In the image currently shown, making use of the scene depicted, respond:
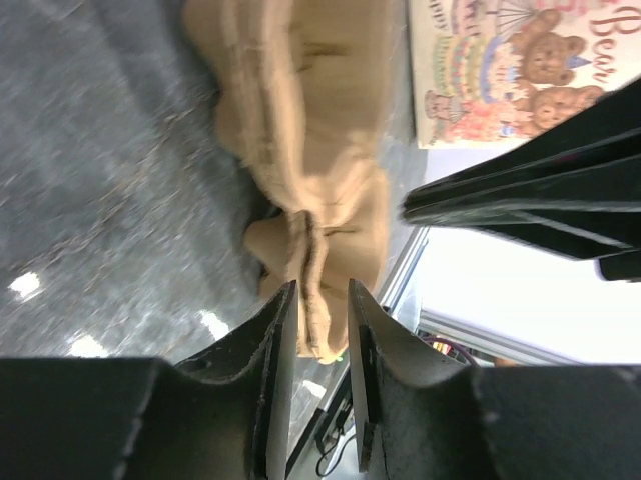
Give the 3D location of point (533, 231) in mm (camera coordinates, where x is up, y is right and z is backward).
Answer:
(4, 85, -161)

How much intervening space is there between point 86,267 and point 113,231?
1.6 centimetres

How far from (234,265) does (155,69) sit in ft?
0.350

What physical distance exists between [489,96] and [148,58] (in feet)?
1.046

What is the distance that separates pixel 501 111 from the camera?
0.372 meters

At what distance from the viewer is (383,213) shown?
0.833ft

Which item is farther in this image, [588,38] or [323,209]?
[588,38]

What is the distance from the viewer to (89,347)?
147 mm

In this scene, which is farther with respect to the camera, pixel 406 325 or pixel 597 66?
pixel 406 325

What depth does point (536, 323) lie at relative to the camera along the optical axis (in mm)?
746

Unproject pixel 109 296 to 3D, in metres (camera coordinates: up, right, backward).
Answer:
(-0.021, -0.083, -0.149)

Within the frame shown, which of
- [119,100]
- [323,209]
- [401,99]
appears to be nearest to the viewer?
[119,100]

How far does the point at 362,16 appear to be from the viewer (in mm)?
177

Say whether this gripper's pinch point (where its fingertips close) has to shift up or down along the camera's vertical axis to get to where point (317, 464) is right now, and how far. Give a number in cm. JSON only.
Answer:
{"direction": "down", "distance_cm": 23.4}

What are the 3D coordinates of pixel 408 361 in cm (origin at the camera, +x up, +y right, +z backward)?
(-2.3, 1.6, -7.6)

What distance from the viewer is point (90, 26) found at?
0.119 metres

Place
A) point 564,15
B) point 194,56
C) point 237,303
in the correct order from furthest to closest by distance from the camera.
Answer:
point 564,15 > point 237,303 > point 194,56

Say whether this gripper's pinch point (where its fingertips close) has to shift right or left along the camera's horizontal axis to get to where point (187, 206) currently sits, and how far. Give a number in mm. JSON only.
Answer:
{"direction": "left", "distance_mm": 60}

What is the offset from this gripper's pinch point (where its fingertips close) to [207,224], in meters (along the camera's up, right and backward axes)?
(0.027, -0.055, -0.039)

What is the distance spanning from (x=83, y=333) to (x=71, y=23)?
10.3cm

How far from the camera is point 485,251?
67.6 cm

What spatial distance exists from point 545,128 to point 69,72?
0.385 m

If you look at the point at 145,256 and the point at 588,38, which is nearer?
the point at 145,256

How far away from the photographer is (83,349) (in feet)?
0.476

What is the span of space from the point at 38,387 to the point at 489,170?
136mm

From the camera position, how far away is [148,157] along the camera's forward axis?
0.149 m

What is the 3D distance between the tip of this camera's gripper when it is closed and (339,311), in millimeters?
100
